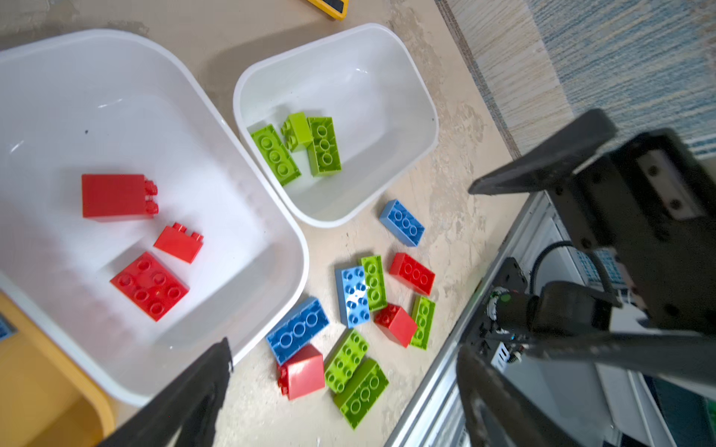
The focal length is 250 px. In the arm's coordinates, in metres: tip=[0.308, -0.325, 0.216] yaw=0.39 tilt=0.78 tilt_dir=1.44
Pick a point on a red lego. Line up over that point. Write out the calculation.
Red lego: pixel (145, 281)
Where the gripper would land: (265, 305)
Error right in the image ≈ -0.096 m
Error up in the image ≈ 0.021 m
Image right, in the arm's axes = (cos(yaw), sin(yaw)) = (cos(0.39), sin(0.39)) = (0.925, 0.380)
Image up, in the arm's axes = (-sin(yaw), cos(yaw)) = (-0.380, 0.925)
Move = error right × image right + error up × image up = -0.096 × (0.925, 0.380) + 0.021 × (-0.380, 0.925) = (-0.097, -0.017) m
Goal = tip + move = (0.308, -0.325) + (-0.097, -0.017) = (0.211, -0.342) m
Length of the move = √((-0.097)² + (-0.017)²) = 0.098 m
Lined up before the move (within 0.02 m)? 0.098 ≥ 0.02, so no
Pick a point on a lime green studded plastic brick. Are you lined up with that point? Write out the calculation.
Lime green studded plastic brick: pixel (366, 385)
Where the gripper would land: (265, 305)
Error right in the image ≈ 0.126 m
Error up in the image ≈ -0.098 m
Image right, in the arm's axes = (cos(yaw), sin(yaw)) = (cos(0.39), sin(0.39)) = (0.925, 0.380)
Image up, in the arm's axes = (-sin(yaw), cos(yaw)) = (-0.380, 0.925)
Move = error right × image right + error up × image up = 0.126 × (0.925, 0.380) + (-0.098) × (-0.380, 0.925) = (0.154, -0.043) m
Goal = tip + move = (0.308, -0.325) + (0.154, -0.043) = (0.462, -0.368) m
Length of the move = √(0.154² + (-0.043)²) = 0.160 m
Lined up (within 0.02 m)? 0.160 ≥ 0.02, so no
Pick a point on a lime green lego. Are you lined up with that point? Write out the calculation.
Lime green lego: pixel (274, 152)
Where the gripper would land: (265, 305)
Error right in the image ≈ 0.006 m
Error up in the image ≈ 0.151 m
Image right, in the arm's axes = (cos(yaw), sin(yaw)) = (cos(0.39), sin(0.39)) = (0.925, 0.380)
Image up, in the arm's axes = (-sin(yaw), cos(yaw)) = (-0.380, 0.925)
Move = error right × image right + error up × image up = 0.006 × (0.925, 0.380) + 0.151 × (-0.380, 0.925) = (-0.052, 0.142) m
Goal = tip + move = (0.308, -0.325) + (-0.052, 0.142) = (0.256, -0.183) m
Length of the move = √((-0.052)² + 0.142²) = 0.151 m
Lined up (within 0.02 m)? 0.151 ≥ 0.02, so no
